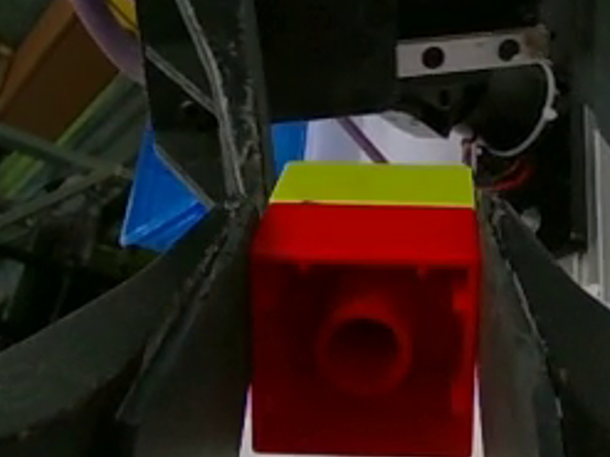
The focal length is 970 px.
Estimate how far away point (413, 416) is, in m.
0.134
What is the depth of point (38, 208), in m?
2.308
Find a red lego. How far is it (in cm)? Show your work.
Pixel: (366, 290)
Edges: (359, 456), (366, 206)
Size in the image = √((366 - 359)² + (456 - 206)²) = 250 px
Physical size ≈ 3.5 cm
Distance from the camera = focal length · physical size / size in the image = 970 · 3.5 / 250 = 13.6 cm
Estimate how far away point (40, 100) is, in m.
3.560
